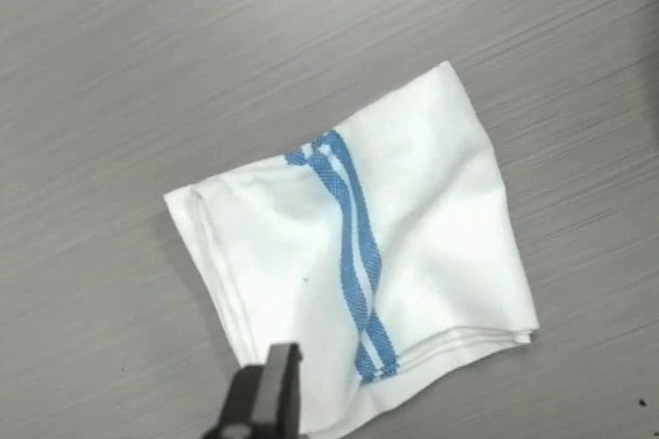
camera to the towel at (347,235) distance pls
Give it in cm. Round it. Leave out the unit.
35
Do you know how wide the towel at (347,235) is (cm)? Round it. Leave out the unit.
16
